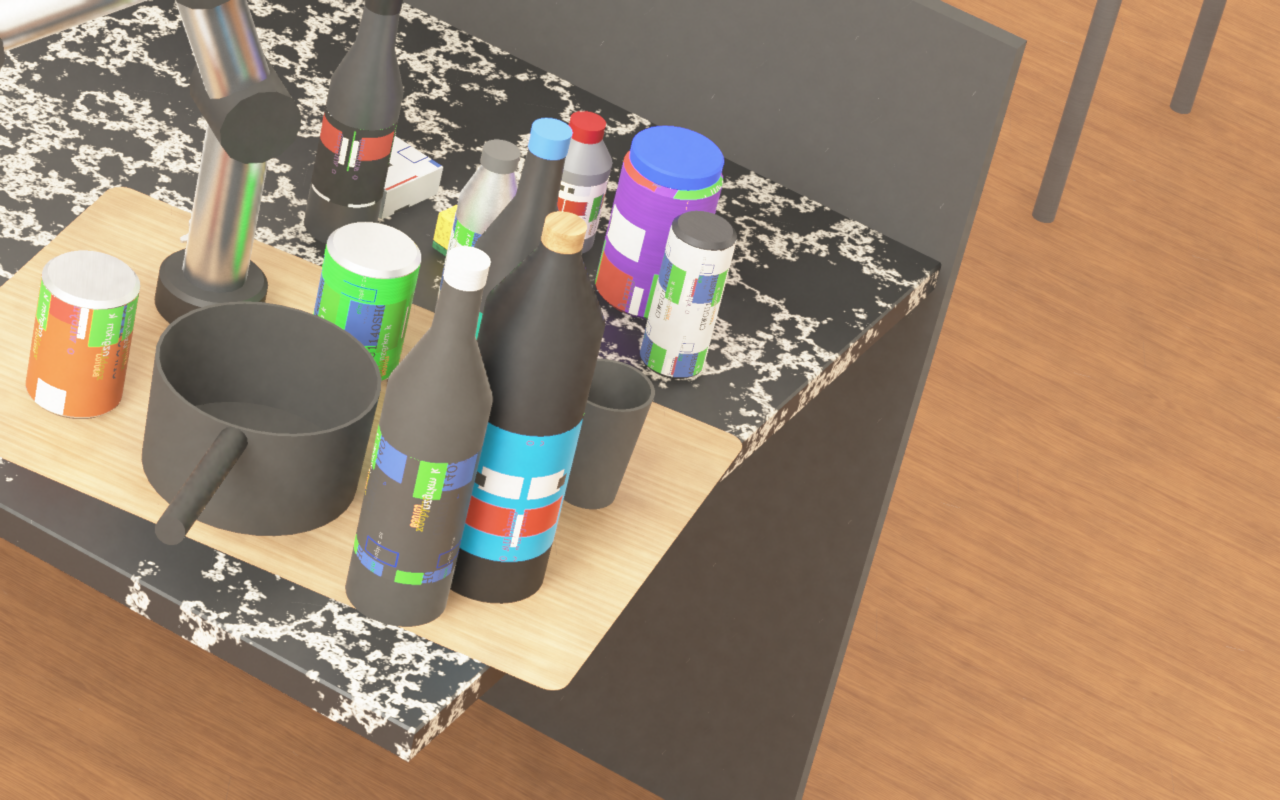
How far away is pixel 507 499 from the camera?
3.100 meters

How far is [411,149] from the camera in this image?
359.1 centimetres

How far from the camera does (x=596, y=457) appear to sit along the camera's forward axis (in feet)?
10.632

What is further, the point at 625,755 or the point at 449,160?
the point at 625,755

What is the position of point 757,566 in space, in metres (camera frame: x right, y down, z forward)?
(0.108, 0.153, 3.915)

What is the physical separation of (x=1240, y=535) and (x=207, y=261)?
5.495 ft

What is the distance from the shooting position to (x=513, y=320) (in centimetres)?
302.7

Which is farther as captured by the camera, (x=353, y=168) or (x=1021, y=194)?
(x=1021, y=194)

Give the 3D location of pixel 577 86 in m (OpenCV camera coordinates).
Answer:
(-0.056, -0.278, 3.787)

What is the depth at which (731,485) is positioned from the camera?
153.17 inches

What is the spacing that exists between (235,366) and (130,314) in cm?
10.7

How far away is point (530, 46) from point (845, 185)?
322 mm

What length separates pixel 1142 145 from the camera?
5.309 meters

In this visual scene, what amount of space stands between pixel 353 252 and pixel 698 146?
331 millimetres

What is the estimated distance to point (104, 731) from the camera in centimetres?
400.8

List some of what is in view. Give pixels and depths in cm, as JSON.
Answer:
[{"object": "bottle", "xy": [425, 460], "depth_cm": 302.5}, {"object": "pot", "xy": [263, 392], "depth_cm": 328.6}]

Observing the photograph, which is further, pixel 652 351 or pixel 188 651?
pixel 188 651

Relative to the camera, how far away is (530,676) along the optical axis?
10.153ft
